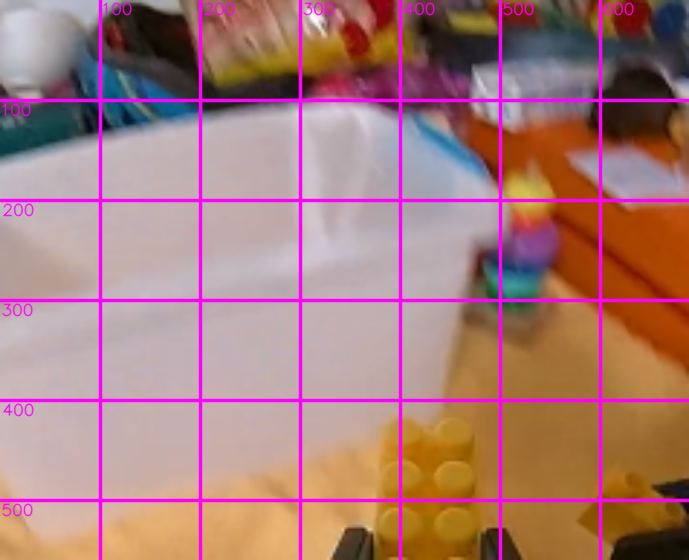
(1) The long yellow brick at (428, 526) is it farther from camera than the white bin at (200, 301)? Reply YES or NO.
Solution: NO
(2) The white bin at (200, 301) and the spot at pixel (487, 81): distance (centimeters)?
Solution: 35.4
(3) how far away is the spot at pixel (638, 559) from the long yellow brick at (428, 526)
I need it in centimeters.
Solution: 10.6
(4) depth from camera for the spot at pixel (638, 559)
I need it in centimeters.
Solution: 20.1
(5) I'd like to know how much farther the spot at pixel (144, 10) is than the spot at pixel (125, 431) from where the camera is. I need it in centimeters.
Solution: 37.5
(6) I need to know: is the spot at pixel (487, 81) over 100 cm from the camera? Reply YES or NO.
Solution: NO
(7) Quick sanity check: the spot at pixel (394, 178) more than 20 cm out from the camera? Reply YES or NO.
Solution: YES
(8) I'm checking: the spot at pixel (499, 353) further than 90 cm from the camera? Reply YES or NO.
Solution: NO
